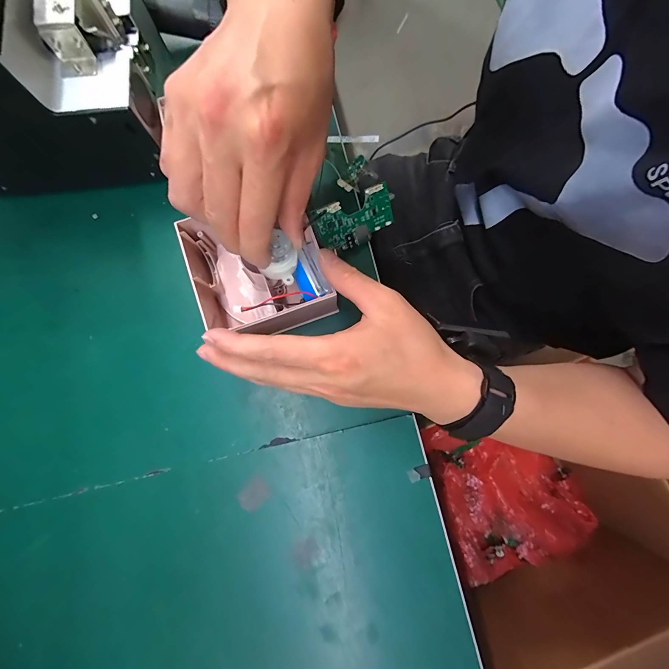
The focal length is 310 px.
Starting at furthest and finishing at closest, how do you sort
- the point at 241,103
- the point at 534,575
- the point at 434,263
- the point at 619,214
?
the point at 534,575
the point at 434,263
the point at 619,214
the point at 241,103

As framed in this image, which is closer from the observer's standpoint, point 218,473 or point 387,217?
point 218,473

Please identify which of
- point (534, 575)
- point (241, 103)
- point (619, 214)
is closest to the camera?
point (241, 103)

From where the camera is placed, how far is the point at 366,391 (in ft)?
0.69

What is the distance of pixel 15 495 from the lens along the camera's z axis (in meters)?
0.25

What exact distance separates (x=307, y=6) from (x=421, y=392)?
0.22m

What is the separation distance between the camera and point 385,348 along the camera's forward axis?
19.8 centimetres

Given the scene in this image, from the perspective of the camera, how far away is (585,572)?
28.53 inches

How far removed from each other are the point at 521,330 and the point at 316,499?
0.28 metres

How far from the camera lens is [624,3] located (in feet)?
0.53

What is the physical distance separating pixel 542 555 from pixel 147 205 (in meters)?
1.13

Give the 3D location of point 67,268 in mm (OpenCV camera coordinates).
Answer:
(-244, -61, 285)

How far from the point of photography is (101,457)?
25.7 centimetres

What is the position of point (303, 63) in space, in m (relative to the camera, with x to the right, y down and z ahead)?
(-0.015, -0.134, 0.154)

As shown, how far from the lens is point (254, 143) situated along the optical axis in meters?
0.15

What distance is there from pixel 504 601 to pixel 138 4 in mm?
1174

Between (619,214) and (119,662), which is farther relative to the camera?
(119,662)

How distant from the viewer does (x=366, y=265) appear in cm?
28.9

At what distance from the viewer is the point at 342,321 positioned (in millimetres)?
219

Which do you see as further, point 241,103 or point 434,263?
point 434,263

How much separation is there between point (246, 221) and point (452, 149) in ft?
1.26

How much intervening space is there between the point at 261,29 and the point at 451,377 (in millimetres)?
215

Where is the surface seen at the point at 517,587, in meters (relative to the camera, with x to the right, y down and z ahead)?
(0.448, 0.619, 0.764)
